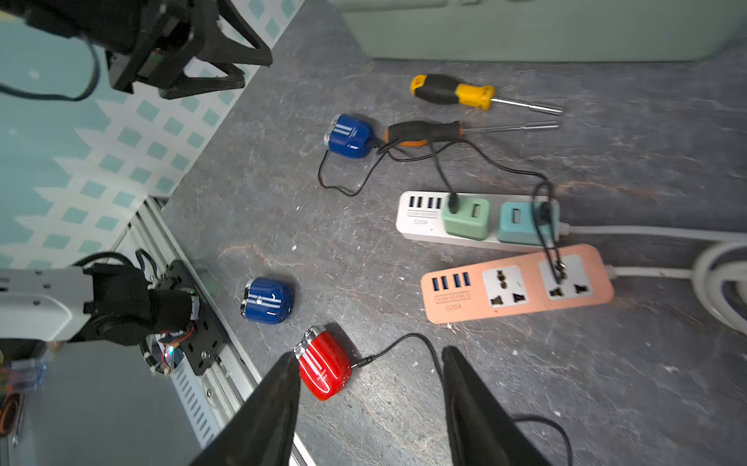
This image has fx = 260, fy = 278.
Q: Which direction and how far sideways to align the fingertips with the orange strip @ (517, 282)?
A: right 14.0 cm
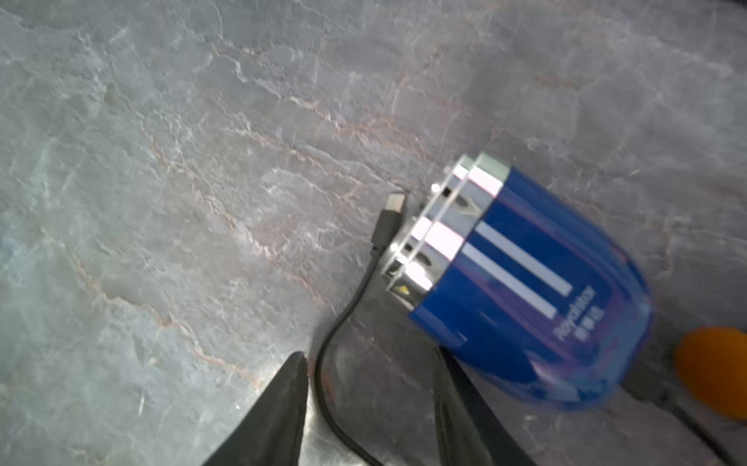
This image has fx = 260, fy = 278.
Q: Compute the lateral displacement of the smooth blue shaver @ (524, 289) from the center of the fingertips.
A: right 4.0 cm
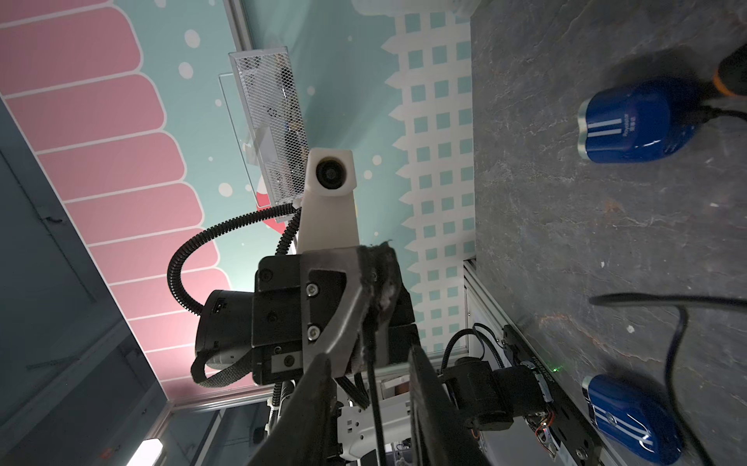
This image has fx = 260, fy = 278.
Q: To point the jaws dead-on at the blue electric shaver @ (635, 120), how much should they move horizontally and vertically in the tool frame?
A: right 19.2 cm / up 6.7 cm
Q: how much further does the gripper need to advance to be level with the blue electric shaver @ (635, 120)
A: ~13.9 cm
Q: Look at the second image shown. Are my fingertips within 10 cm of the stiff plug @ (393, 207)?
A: yep
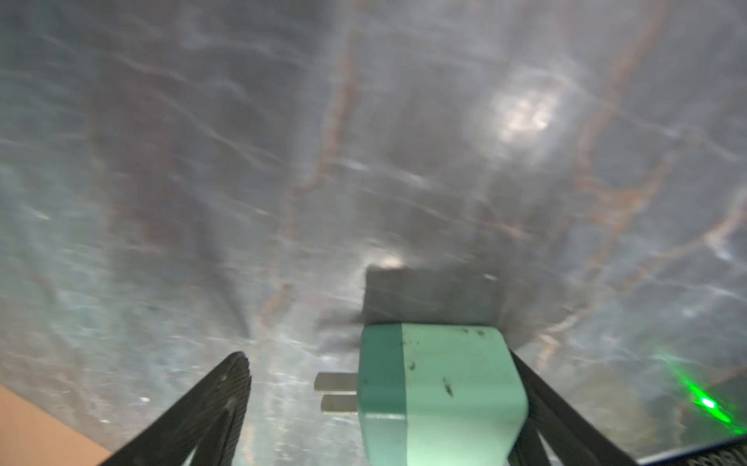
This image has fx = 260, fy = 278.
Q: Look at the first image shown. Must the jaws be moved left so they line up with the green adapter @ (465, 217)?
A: nope
